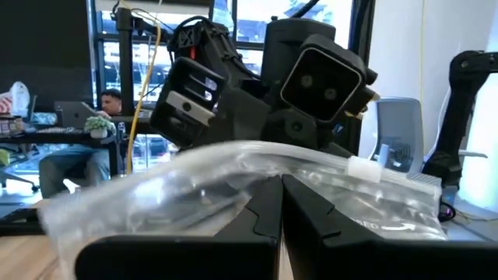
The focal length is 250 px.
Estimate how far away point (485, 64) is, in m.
0.578
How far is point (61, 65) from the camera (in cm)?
279.1
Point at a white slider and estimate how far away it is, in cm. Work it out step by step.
Position in the image: (364, 166)
Endpoints: (361, 179), (367, 159)
Span in the image = sqrt((367 - 361)**2 + (179 - 159)**2) = 21 px
Actual span ~ 1.3 cm
Distance = focal length * actual span / span in the image = 250 * 1.3 / 21 = 15.5 cm
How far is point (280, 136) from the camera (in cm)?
17.9
